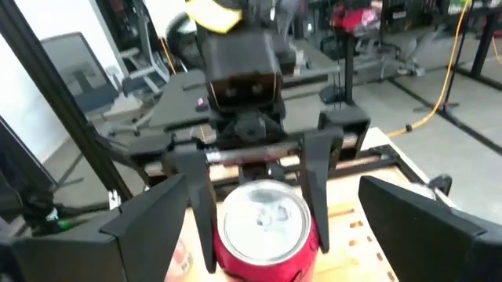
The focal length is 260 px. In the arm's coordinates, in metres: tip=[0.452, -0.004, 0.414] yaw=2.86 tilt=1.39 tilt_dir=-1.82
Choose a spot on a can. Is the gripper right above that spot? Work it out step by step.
Can: at (265, 232)
Going straight down, the gripper lands at: (291, 253)
Offset right in the image ≈ -0.013 m
Offset up in the image ≈ 0.013 m
Image right, in the arm's axes = (cos(yaw), sin(yaw)) = (cos(2.86), sin(2.86)) = (-0.961, 0.278)
Image up, in the arm's axes = (-sin(yaw), cos(yaw)) = (-0.278, -0.961)
Move = offset right × image right + offset up × image up = -0.013 × (-0.961, 0.278) + 0.013 × (-0.278, -0.961) = (0.009, -0.016) m
Target = tip + move = (0.452, -0.004) + (0.009, -0.016) = (0.461, -0.020) m
Length of the move = √(0.009² + (-0.016)²) = 0.018 m
Lined up (within 0.02 m)? 0.018 < 0.02, so yes
